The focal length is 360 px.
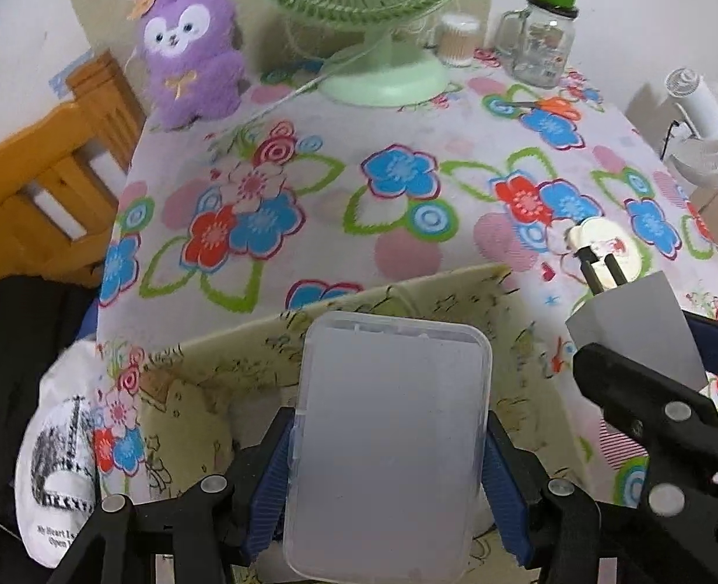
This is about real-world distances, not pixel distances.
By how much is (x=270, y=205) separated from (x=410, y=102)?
0.213m

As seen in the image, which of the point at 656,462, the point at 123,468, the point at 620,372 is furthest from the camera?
the point at 123,468

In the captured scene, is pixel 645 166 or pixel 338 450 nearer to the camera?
pixel 338 450

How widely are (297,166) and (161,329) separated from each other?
20.2cm

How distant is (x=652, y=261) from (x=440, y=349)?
321mm

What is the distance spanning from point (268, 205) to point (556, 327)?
0.272 metres

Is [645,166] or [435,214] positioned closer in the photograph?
[435,214]

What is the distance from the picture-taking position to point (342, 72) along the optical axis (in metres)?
0.395

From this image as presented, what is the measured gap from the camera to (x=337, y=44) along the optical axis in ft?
1.460

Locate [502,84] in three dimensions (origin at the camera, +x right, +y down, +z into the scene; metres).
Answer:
(0.192, -0.294, 0.411)

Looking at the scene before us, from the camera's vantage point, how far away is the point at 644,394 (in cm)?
6.8

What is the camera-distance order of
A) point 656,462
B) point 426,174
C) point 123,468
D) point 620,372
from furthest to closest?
point 426,174, point 123,468, point 620,372, point 656,462

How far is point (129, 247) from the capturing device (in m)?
0.319

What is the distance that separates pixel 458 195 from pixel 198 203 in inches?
10.06

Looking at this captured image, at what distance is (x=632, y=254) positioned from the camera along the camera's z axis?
0.873 feet

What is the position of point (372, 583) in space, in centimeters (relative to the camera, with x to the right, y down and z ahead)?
(0.3, 8.5, 7.9)

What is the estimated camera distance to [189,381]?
0.179 metres

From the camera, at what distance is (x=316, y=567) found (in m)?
0.082

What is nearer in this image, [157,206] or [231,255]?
[231,255]

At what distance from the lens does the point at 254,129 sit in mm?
384

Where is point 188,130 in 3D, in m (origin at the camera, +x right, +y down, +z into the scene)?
(-0.227, -0.216, 0.404)

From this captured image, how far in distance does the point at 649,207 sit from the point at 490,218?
0.215 metres

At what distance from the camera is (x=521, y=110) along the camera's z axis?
1.251ft
